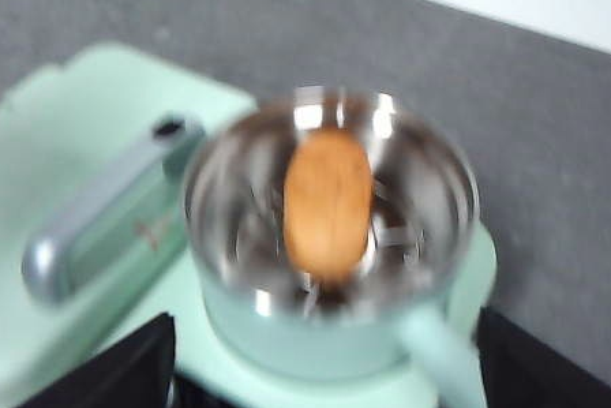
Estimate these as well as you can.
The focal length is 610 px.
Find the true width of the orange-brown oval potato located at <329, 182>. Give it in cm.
4.6 centimeters
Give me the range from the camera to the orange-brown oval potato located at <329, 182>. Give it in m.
0.331 meters
